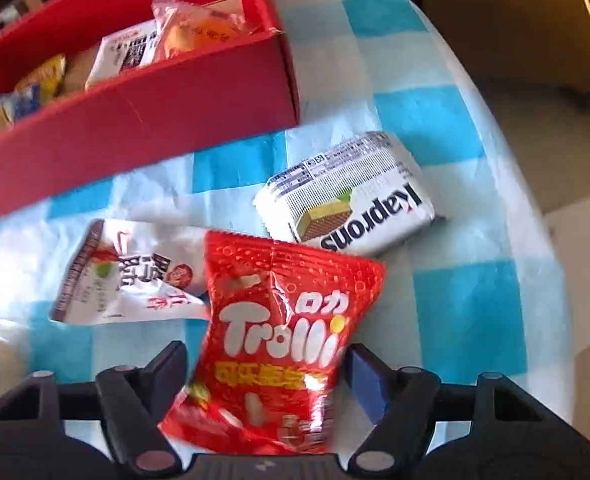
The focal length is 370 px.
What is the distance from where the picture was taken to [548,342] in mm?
147

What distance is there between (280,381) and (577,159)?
616 millimetres

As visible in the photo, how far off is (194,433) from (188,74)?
0.506 ft

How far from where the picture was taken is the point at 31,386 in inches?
2.68

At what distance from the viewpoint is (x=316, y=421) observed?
123 millimetres

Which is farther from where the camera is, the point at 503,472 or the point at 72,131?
the point at 72,131

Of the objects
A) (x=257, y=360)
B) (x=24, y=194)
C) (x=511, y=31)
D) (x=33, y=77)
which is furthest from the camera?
(x=511, y=31)

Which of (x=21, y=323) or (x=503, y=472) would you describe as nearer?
(x=503, y=472)

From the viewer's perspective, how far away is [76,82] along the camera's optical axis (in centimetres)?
26.5

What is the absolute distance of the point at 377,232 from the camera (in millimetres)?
162

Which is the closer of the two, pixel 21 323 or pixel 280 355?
pixel 280 355

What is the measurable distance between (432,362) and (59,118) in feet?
0.712

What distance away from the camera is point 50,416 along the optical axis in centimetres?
5.8

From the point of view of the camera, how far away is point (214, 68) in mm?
158

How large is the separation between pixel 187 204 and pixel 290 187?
0.204 ft

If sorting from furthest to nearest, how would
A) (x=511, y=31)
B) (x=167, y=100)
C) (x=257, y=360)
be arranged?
(x=511, y=31)
(x=167, y=100)
(x=257, y=360)

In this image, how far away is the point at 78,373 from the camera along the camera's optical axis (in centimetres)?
16.8

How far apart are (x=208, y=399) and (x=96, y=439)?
74mm

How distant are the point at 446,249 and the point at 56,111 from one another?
0.205 meters

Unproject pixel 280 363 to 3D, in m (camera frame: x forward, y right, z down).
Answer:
(0.128, -0.005, 0.044)

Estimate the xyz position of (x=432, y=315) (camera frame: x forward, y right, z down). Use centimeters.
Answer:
(16.1, 6.3, 3.3)

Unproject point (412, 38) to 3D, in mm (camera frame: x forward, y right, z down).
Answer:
(227, 85, -142)

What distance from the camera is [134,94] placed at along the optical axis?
159 millimetres
